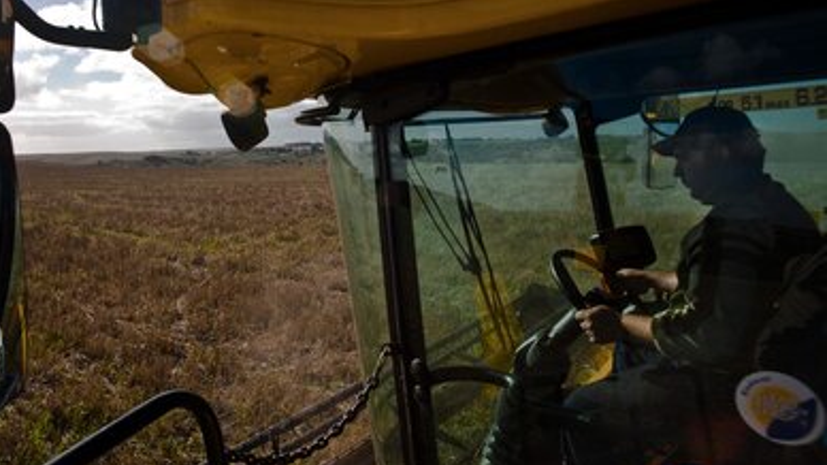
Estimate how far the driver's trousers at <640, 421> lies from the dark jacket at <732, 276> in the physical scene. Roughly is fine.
0.5 m
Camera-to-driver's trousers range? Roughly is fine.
2.7 m
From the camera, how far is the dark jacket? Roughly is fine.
2.5 m
